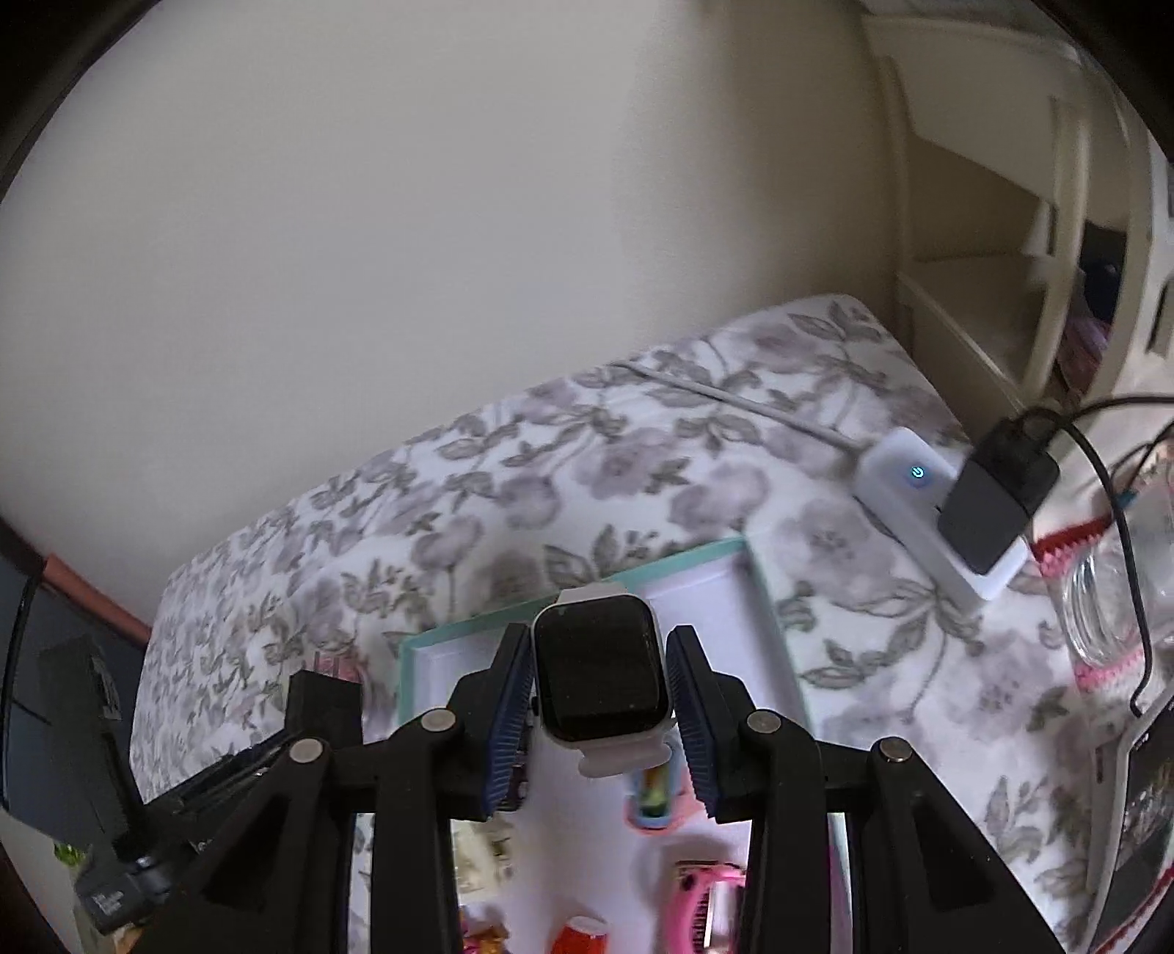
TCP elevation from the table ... 12.6 cm
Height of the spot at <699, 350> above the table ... 0.0 cm
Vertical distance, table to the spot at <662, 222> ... 10.1 cm
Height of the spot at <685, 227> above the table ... 9.1 cm
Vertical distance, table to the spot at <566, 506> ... 0.0 cm
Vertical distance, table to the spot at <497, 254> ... 12.9 cm
